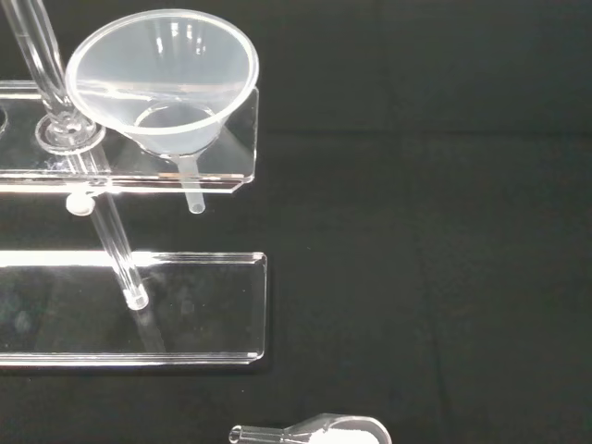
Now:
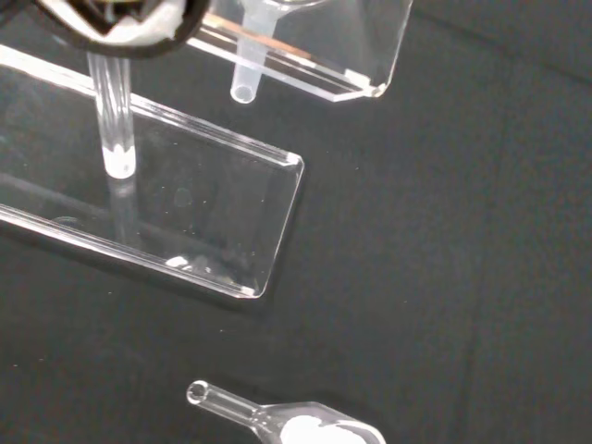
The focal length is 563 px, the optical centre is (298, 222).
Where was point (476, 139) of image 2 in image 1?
[387, 198]
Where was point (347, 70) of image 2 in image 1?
[232, 174]
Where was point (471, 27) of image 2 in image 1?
[358, 126]
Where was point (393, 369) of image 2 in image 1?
[377, 376]
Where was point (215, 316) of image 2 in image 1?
[234, 381]
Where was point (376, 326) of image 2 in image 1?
[355, 350]
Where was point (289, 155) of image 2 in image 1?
[254, 254]
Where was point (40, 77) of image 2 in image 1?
[67, 263]
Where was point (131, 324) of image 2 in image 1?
[176, 405]
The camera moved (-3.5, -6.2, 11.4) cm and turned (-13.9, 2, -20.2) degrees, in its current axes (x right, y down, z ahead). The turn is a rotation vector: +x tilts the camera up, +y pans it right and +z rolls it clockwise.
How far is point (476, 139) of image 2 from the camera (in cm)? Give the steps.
Match in image 1: (387, 198)
Lens distortion: small
With the camera's turn undone = (387, 198) rotated by (13.9, -2, 20.2) degrees = (397, 91)
Disparity in x = 397 - 476 = -79 px
Pixels from centre = 397 - 298 = 99 px
Depth = (focal length · move right - pixels from centre · move ahead) / disparity = (563 · (-3.5) - 99 · 11.4) / (-79) = (-1970.5 - 1128.6) / (-79) = -3099.1 / (-79) = 39.2 cm
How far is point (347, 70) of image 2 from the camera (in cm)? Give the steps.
Match in image 1: (232, 174)
Lens distortion: small
With the camera's turn undone = (232, 174) rotated by (13.9, -2, 20.2) degrees = (255, 8)
Disparity in x = 255 - 347 = -92 px
Pixels from centre = 255 - 298 = -43 px
Depth = (focal length · move right - pixels from centre · move ahead) / disparity = (563 · (-3.5) - (-43) · 11.4) / (-92) = (-1970.5 - (-490.2)) / (-92) = -1480.3 / (-92) = 16.1 cm
